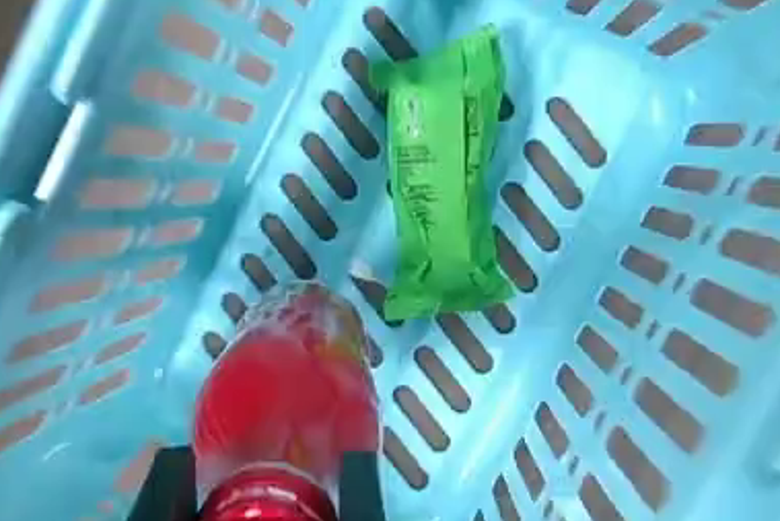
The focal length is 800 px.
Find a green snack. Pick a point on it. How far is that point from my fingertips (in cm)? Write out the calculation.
Where the fingertips would meet: pixel (269, 486), depth ≈ 15.6 cm
Green snack: pixel (445, 95), depth ≈ 33.0 cm
Ahead = object depth - fingertip depth = 33.0 - 15.6 = 17.4 cm
Right of the fingertips ≈ 6.3 cm
Down from the fingertips ≈ -10.1 cm
Distance = √(ahead² + right² + down²) = √(17.4² + 6.3² + (-10.1)²) = 21.1 cm
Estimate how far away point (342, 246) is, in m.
0.38
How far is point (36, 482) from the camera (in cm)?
29.6
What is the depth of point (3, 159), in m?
0.21
